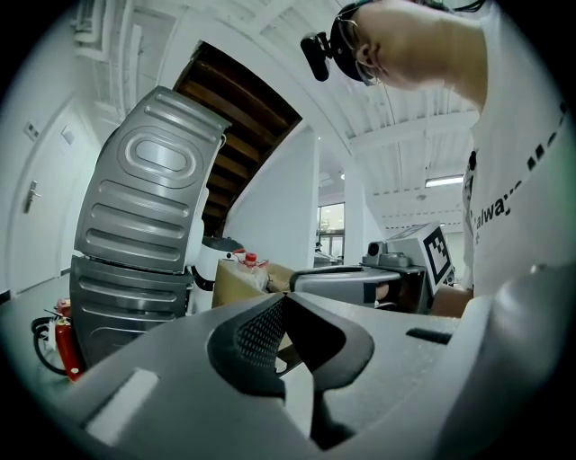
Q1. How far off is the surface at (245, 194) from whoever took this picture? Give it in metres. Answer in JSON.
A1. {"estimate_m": 1.99}

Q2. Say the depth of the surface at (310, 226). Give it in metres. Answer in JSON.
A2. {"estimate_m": 1.10}

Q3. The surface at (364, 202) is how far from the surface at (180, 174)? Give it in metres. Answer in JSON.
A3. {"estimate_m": 2.08}

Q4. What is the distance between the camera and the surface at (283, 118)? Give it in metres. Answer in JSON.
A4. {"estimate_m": 1.31}

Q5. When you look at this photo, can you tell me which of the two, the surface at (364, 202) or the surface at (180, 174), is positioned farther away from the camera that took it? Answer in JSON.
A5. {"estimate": "surface at (364, 202)"}

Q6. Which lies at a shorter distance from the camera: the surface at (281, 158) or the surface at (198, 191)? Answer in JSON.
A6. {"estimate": "surface at (198, 191)"}

